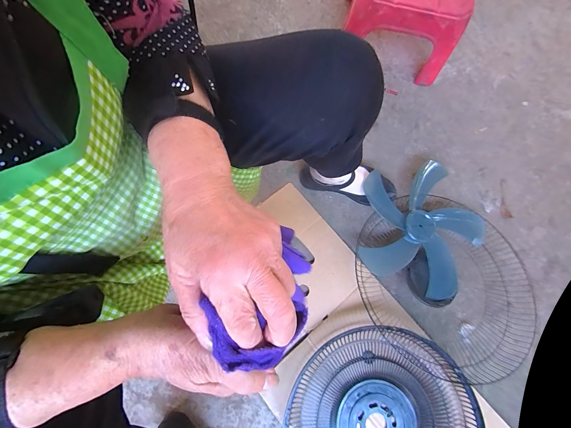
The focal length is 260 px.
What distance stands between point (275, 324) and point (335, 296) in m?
0.48

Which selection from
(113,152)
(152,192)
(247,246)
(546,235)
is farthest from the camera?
(546,235)

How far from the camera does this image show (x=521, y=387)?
0.60 m

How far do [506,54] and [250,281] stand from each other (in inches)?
44.40

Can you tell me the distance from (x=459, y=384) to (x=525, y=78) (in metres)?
0.87

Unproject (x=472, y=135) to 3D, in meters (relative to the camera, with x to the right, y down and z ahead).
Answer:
(0.522, -0.220, 0.730)

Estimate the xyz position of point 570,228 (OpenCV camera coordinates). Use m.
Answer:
(0.752, 0.038, 0.690)

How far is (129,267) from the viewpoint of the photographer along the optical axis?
0.35 m

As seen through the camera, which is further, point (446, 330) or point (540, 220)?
point (540, 220)

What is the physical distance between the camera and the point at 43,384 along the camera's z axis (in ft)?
0.56

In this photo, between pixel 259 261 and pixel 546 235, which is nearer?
pixel 259 261

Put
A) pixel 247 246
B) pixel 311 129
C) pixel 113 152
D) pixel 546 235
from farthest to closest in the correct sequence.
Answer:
pixel 546 235 → pixel 311 129 → pixel 113 152 → pixel 247 246

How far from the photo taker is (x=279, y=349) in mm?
178

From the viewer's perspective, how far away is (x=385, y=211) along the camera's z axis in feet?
2.04

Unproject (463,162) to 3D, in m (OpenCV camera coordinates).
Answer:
(0.488, -0.142, 0.718)

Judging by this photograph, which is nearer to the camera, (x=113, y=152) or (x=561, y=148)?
(x=113, y=152)

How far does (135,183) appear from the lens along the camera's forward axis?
29.2 cm

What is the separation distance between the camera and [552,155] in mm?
734

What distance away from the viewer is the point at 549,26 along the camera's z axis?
849 mm

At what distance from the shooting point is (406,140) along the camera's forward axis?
0.73m

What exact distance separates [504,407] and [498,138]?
673mm

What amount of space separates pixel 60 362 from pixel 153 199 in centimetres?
19.0

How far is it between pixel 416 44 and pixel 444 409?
99.5cm
